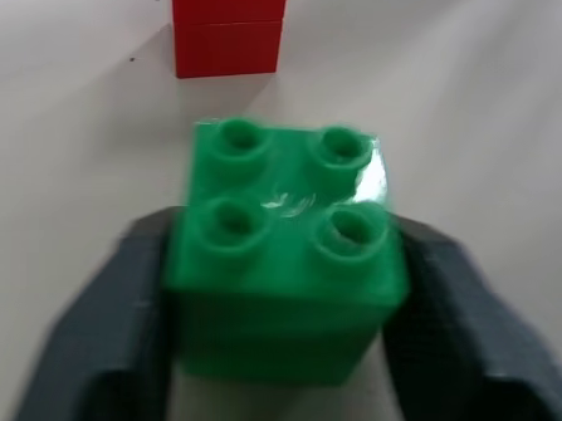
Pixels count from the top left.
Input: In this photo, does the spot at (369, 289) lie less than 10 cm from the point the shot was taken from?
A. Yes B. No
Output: A.
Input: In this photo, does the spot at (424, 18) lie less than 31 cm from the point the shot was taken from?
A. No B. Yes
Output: B.
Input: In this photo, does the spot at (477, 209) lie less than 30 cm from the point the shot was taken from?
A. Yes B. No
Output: A.
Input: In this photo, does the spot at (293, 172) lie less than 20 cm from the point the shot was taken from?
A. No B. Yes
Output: B.
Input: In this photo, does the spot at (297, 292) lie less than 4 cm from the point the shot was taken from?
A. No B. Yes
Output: A.
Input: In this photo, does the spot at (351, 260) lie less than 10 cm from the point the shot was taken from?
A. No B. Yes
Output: B.
